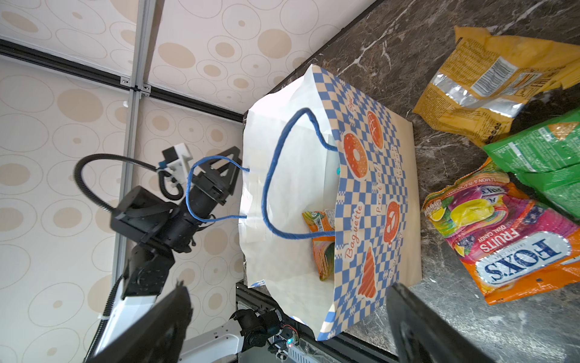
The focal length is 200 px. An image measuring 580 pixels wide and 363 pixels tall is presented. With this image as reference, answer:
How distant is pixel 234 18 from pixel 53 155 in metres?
0.658

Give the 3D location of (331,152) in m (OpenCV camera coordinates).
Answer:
(0.096, -0.059, 0.470)

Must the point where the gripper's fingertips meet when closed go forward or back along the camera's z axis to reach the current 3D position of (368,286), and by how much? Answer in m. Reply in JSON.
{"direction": "forward", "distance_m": 0.139}

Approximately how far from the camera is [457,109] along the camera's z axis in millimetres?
301

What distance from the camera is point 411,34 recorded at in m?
0.413

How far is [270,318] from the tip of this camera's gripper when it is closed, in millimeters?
636

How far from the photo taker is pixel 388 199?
0.254 metres

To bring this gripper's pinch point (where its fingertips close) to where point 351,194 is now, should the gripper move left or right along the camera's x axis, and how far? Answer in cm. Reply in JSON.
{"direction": "right", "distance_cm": 6.2}

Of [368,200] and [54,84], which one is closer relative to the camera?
[368,200]

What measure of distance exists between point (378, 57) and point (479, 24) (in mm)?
170

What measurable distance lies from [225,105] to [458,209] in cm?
91.6

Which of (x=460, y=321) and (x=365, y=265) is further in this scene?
(x=460, y=321)

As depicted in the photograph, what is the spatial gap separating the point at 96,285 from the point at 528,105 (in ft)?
3.515

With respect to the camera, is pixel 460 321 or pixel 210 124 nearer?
pixel 460 321

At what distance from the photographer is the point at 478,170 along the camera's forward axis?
0.294m

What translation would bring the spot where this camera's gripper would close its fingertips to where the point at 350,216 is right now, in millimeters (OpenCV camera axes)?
(61, -16, 109)

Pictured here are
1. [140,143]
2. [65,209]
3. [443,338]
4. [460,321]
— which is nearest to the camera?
[443,338]

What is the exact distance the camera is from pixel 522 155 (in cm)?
24.6

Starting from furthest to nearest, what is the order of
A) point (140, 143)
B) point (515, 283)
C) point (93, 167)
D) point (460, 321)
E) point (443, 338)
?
point (140, 143) → point (93, 167) → point (460, 321) → point (515, 283) → point (443, 338)

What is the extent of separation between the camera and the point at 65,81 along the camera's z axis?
0.647 m

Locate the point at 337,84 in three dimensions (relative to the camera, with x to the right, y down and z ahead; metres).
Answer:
(0.055, -0.103, 0.236)

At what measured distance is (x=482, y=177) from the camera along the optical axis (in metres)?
0.285

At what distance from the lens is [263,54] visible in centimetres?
66.4

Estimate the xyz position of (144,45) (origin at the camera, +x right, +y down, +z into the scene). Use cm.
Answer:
(-41.7, -36.0, 58.1)

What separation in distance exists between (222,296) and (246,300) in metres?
0.111

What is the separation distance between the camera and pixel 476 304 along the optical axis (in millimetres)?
311

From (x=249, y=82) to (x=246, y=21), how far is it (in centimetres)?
24.6
